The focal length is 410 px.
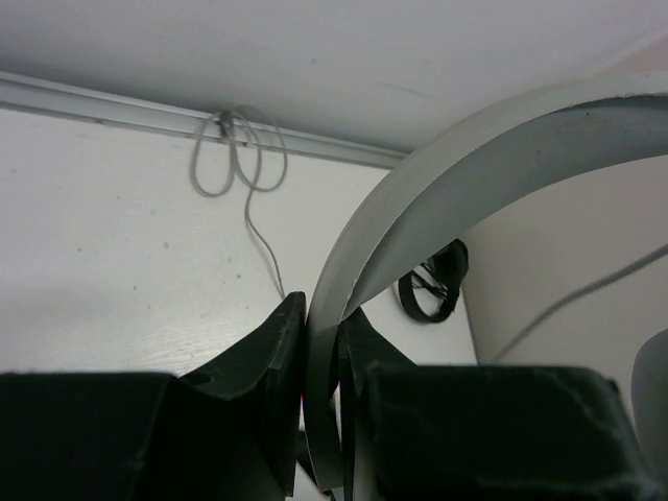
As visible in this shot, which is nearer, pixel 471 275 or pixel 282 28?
pixel 282 28

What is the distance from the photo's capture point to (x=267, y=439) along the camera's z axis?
7.0cm

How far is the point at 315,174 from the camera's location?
28.67 inches

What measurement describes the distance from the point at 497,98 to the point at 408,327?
1.561ft

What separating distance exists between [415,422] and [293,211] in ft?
2.153

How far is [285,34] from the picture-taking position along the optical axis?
531 millimetres

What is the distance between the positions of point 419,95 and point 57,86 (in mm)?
550

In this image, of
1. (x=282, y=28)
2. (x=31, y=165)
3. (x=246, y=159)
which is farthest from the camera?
(x=246, y=159)

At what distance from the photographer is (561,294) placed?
2.716 ft

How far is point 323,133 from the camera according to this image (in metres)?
0.787

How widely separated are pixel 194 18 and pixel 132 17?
69mm

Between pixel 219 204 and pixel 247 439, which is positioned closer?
pixel 247 439

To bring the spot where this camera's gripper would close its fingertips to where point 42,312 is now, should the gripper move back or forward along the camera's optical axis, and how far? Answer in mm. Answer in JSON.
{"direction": "forward", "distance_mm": 283}

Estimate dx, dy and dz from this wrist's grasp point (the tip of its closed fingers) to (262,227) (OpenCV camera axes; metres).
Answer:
(-0.109, -0.061, 0.482)

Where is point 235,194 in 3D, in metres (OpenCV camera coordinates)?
(-0.153, -0.093, 0.616)

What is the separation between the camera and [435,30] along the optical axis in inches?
22.74

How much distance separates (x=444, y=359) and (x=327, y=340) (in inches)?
29.99

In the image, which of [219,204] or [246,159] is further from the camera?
[246,159]

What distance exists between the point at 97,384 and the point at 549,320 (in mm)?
944

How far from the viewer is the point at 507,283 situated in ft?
2.999

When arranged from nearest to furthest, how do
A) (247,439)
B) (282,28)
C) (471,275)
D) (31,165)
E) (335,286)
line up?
(247,439) < (335,286) < (31,165) < (282,28) < (471,275)

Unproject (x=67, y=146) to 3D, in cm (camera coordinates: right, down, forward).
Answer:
(-32.5, -13.2, 48.7)

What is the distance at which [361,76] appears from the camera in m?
0.645

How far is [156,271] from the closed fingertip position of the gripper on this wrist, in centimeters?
43.0

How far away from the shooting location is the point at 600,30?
64.5 cm

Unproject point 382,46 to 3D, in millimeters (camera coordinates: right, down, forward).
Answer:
(66, -304, 587)

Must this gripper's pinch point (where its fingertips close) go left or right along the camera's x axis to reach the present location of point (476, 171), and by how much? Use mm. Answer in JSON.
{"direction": "right", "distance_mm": 49}
